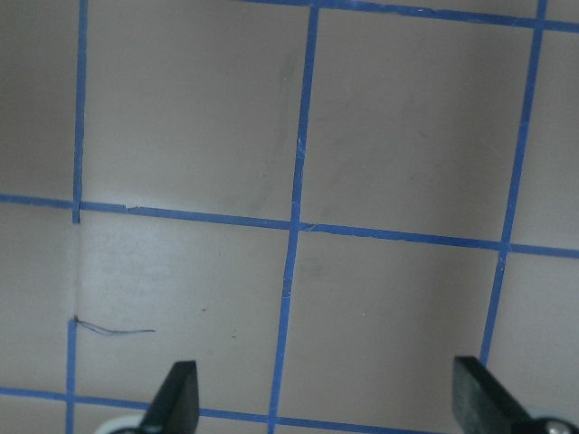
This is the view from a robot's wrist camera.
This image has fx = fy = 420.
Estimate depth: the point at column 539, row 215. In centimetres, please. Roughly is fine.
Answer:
~47 cm.
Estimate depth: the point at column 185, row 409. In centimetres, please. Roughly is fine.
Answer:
~13 cm.
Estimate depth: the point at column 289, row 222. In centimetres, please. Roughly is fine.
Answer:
~47 cm.
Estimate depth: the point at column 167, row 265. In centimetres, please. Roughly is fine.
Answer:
~48 cm.
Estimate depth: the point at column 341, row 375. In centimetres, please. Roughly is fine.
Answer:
~50 cm.
